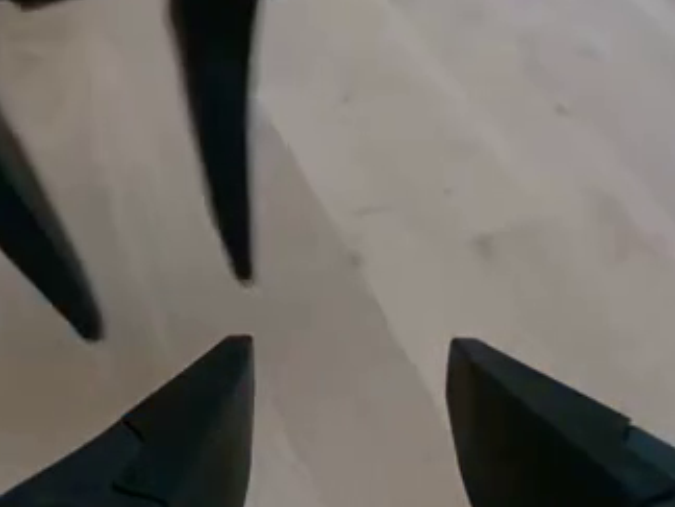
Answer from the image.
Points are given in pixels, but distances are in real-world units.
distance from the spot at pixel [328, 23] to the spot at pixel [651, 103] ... 159 millimeters
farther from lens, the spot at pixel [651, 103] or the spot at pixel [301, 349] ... The spot at pixel [651, 103]
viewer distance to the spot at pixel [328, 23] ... 318 millimeters
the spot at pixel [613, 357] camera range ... 238 millimeters
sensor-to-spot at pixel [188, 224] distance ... 235 millimeters
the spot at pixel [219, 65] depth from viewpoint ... 142 millimeters
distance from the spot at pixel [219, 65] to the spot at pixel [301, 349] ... 103 millimeters
